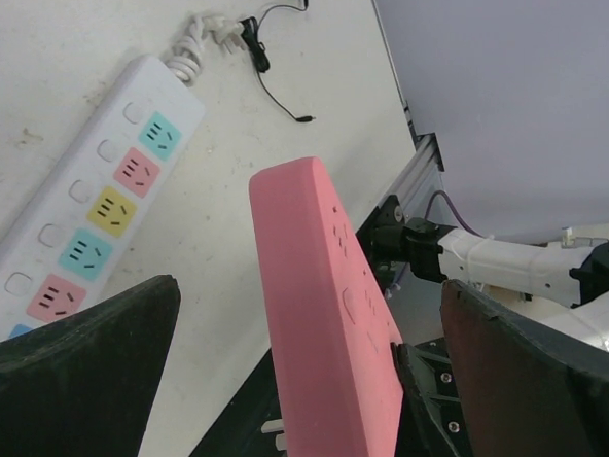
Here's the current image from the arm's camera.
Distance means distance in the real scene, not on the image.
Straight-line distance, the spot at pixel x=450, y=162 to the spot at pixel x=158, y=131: 69 centimeters.
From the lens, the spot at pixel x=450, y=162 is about 94 centimeters away.
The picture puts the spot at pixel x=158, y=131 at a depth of 42 centimeters.
